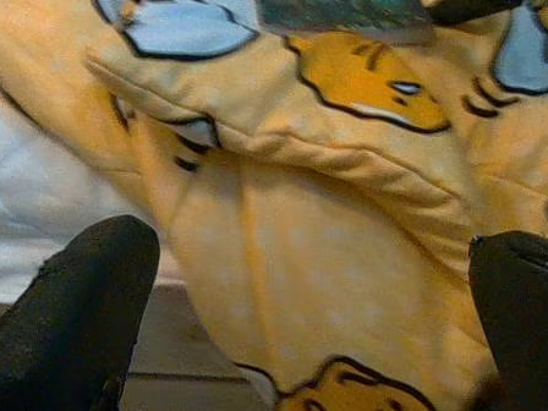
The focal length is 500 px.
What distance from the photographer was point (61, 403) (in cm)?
6.3

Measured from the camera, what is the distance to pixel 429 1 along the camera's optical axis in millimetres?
403

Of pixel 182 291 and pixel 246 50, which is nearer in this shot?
pixel 246 50

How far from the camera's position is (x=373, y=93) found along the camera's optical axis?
323mm

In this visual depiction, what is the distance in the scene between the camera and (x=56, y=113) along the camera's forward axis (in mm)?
340

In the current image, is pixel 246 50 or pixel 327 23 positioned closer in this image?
pixel 246 50

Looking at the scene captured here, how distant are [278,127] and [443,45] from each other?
0.184 meters

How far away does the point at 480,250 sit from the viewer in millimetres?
99

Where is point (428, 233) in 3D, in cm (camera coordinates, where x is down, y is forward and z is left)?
(1.8, 31.7, -9.7)

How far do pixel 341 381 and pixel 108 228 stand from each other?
303 mm

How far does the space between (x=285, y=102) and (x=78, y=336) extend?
0.244m

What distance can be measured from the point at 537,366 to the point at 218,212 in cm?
25.8

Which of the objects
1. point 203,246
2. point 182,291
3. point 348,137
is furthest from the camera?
point 182,291

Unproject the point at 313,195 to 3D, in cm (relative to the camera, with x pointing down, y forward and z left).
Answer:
(-0.6, 31.5, -2.5)

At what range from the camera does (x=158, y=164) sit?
1.064ft

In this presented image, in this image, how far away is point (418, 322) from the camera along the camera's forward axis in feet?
1.134

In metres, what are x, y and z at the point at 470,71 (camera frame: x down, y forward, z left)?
(-0.102, 0.383, -0.149)

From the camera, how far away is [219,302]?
1.123ft

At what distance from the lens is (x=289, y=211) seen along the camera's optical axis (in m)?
0.312

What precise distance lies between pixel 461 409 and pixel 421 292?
94mm

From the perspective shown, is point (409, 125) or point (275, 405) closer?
point (409, 125)

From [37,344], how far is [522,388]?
73 mm

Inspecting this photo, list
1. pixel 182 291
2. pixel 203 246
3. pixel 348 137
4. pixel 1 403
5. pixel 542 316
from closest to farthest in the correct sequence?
pixel 1 403 < pixel 542 316 < pixel 348 137 < pixel 203 246 < pixel 182 291
